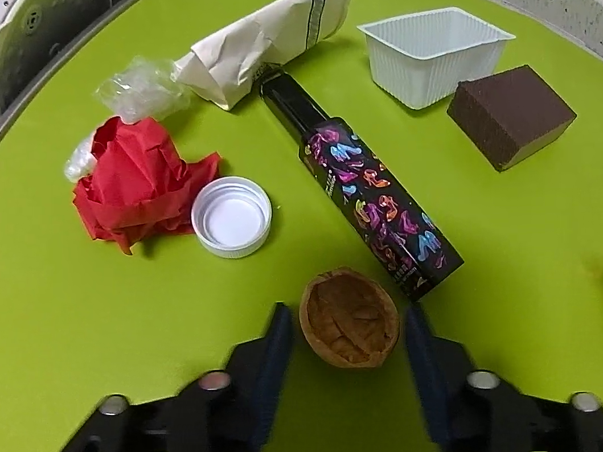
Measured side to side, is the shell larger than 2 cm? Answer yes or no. yes
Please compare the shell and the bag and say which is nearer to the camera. shell
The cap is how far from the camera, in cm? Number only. 14
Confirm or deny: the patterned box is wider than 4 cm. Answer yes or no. no
